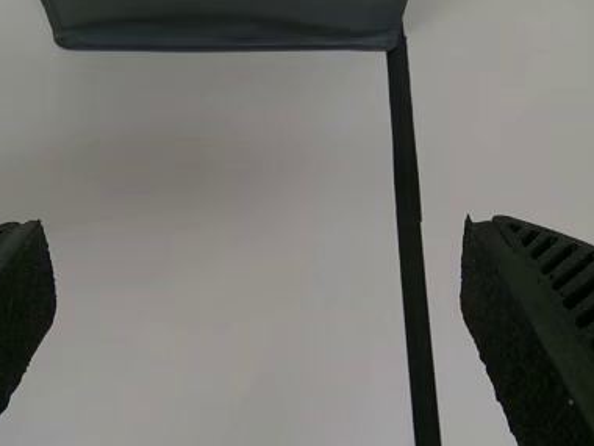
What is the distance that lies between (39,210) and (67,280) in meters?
0.063

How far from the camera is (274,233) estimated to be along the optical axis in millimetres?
464

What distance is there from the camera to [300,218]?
470 millimetres

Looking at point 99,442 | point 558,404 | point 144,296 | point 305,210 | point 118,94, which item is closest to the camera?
point 558,404

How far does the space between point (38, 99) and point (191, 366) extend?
0.843 ft

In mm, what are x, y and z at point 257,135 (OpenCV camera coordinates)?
(-32, -71, 496)

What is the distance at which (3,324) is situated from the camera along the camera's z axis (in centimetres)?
9.7

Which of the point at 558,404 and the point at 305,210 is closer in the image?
the point at 558,404

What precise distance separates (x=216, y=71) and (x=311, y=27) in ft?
0.291

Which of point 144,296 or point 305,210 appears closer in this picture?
point 144,296

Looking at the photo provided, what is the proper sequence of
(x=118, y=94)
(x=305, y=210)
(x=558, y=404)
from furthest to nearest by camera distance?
(x=118, y=94) → (x=305, y=210) → (x=558, y=404)

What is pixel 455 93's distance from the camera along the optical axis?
1.705 ft

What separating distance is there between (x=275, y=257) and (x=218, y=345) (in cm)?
7.6

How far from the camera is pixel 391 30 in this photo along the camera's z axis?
51.9cm

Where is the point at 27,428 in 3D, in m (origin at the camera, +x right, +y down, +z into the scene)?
(-0.176, 0.134, 0.406)

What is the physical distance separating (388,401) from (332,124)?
0.220 meters

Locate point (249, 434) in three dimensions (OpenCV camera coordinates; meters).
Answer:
(-0.031, 0.138, 0.409)

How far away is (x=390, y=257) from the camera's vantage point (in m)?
0.460

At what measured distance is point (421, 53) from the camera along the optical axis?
1.751 ft

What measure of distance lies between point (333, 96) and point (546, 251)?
429 millimetres

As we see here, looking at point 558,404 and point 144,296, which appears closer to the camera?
point 558,404

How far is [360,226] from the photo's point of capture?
18.47 inches

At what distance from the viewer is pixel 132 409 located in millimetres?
413
